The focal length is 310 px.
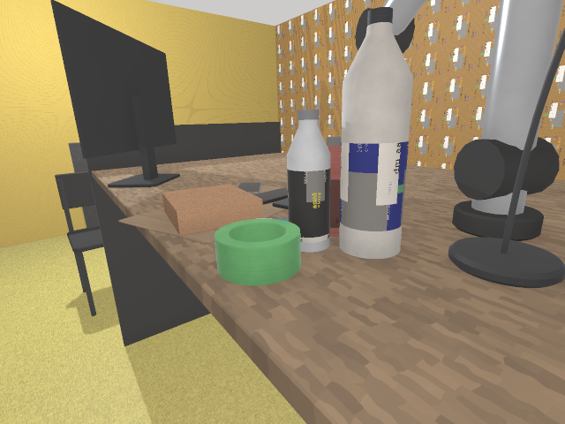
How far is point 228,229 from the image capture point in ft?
1.374

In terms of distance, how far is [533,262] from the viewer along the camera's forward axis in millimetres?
361

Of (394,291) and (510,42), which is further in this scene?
(510,42)

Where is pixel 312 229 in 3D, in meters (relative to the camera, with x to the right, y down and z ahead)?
(0.042, 0.025, 0.446)

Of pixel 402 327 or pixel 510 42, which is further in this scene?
pixel 510 42

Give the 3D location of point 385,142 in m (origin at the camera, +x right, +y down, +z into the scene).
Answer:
(0.127, -0.085, 0.383)

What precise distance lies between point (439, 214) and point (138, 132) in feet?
3.035

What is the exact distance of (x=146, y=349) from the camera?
164.4cm

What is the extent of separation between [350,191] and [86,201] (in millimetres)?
2251

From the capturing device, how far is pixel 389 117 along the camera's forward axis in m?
0.375

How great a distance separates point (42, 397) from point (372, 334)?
172.4cm

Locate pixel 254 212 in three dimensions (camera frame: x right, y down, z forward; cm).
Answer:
(-5.3, 0.1, 59.2)

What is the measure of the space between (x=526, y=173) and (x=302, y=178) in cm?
32.8

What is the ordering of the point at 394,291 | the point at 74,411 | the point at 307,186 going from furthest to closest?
the point at 74,411 → the point at 307,186 → the point at 394,291

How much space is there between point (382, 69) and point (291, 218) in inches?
8.85

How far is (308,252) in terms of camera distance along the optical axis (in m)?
0.456

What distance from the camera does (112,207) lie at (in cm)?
149.5

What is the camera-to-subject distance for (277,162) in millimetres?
1516

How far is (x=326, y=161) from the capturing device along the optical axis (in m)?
0.429

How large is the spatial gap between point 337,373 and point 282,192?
23.76 inches

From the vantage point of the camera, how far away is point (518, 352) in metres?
0.250

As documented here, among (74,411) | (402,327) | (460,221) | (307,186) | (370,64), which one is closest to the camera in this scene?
(402,327)
